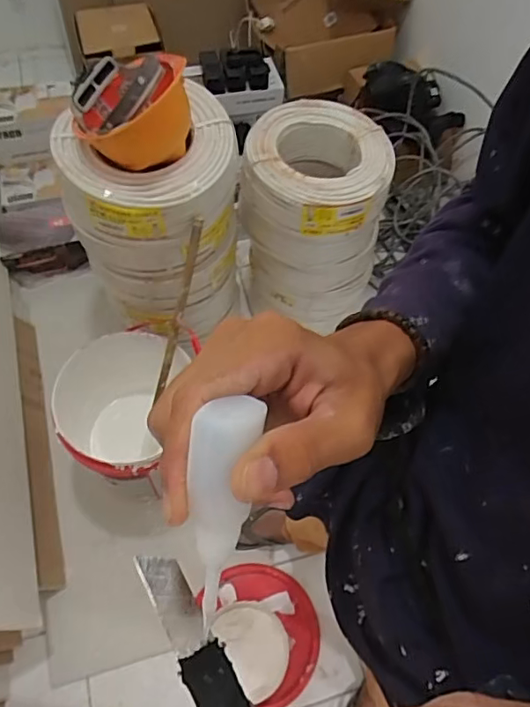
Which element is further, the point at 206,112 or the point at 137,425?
the point at 137,425

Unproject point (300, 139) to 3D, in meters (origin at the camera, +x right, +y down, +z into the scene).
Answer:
(0.086, -0.513, 1.303)

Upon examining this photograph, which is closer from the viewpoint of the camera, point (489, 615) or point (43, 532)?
point (489, 615)

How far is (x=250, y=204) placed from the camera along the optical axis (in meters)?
1.24

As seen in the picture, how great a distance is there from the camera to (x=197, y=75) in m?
1.82

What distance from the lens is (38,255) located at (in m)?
1.64

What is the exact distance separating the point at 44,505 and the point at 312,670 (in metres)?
0.78

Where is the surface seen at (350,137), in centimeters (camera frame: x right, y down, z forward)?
(20.0, -50.2, 126.1)

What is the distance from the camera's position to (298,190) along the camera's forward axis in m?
1.15

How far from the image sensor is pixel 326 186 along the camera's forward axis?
1.16m

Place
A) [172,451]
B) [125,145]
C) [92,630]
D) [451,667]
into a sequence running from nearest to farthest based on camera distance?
[172,451]
[451,667]
[125,145]
[92,630]

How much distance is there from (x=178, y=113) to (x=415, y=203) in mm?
1061

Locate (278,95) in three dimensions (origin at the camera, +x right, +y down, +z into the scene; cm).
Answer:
(4.6, -87.3, 184.0)

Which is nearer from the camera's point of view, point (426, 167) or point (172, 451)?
point (172, 451)

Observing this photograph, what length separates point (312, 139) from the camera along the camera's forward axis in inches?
51.72

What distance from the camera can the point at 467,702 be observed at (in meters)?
0.24

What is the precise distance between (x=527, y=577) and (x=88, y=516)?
132.1 cm

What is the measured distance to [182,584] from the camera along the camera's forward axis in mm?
246

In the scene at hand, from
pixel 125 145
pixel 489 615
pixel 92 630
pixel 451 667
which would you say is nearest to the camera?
pixel 489 615

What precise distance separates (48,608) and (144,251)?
2.898 ft

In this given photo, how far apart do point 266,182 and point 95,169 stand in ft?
1.15

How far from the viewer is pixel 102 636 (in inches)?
51.10

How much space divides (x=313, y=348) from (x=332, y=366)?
0.036 ft
